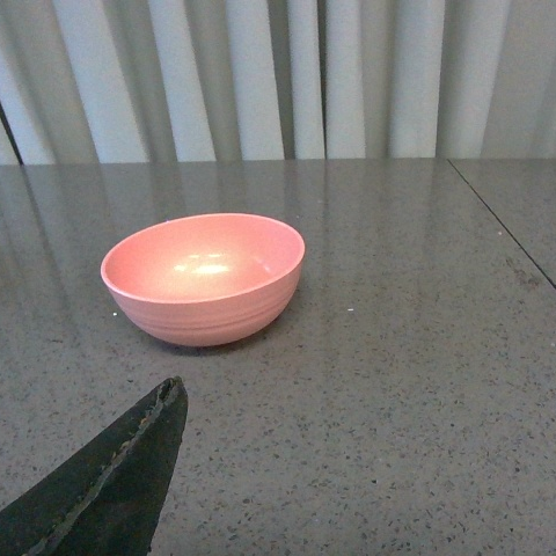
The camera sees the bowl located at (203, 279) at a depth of 14.8 in.
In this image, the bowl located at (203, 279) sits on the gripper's left.
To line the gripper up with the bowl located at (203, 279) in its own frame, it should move 4.1 in left and 4.6 in down.
